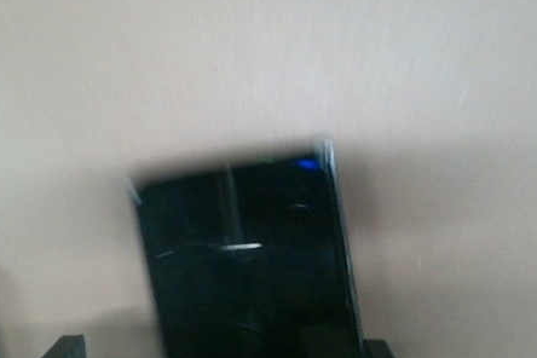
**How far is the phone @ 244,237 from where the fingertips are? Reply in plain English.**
The separation between the fingertips and the phone @ 244,237 measures 1.6 inches.

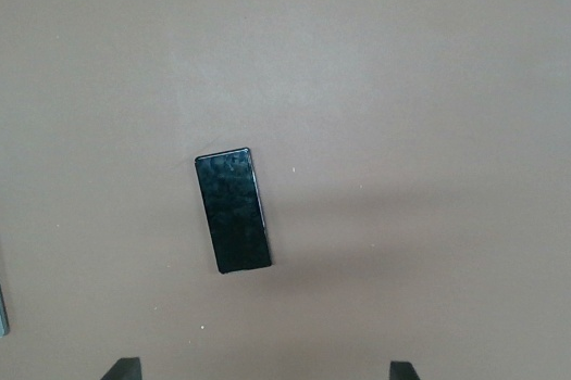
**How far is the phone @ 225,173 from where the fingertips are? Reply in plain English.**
The separation between the fingertips and the phone @ 225,173 measures 15.6 inches.

